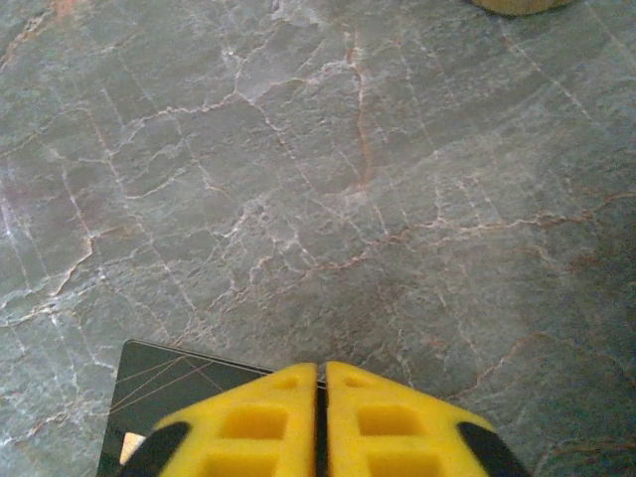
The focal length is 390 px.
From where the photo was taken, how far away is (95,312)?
0.348ft

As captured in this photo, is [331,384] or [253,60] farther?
[253,60]

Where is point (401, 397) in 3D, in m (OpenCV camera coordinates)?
(0.015, 0.030, 0.073)

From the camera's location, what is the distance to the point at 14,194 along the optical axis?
0.111m

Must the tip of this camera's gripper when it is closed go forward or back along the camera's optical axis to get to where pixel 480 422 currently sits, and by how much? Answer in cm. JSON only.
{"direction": "back", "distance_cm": 2.9}

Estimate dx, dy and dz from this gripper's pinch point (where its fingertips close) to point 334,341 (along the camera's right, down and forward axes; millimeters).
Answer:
(3, -8, 5)

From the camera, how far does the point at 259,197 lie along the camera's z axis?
10.3 centimetres

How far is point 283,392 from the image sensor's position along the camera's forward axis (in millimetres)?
75

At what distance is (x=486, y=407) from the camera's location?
9.3 cm

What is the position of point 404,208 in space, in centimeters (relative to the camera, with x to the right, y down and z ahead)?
(2.1, -0.7, 9.8)

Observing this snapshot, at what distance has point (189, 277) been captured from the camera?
104 millimetres

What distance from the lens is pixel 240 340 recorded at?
10.1cm

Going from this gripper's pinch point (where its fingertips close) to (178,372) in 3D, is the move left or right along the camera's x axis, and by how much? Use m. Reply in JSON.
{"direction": "left", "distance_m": 0.038}

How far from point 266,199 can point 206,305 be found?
3.2 cm

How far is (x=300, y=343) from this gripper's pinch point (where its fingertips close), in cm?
1.1

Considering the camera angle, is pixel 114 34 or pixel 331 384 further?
pixel 114 34

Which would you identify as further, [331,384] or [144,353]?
[144,353]

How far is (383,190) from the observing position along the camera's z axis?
0.099 metres

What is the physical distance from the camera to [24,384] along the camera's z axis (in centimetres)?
10.7

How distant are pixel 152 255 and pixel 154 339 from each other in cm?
2.2

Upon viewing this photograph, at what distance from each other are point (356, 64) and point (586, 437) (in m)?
0.107

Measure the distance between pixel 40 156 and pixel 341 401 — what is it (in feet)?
0.353

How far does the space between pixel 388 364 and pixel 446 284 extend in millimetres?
25

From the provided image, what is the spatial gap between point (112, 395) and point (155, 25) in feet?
0.339

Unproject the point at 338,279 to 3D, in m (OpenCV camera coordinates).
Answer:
(0.004, 0.011, 0.099)
